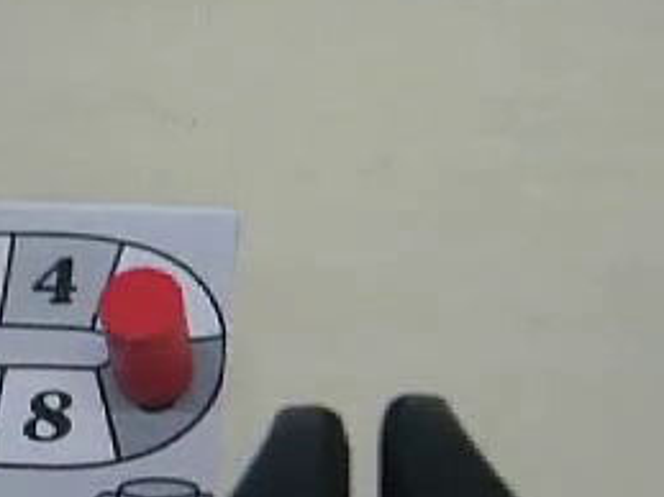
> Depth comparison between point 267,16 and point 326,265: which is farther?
point 267,16
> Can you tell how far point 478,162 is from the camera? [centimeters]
60.9cm
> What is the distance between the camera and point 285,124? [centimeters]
62.0cm
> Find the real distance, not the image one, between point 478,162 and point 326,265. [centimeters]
9.5cm
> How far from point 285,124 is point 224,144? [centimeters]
3.3cm
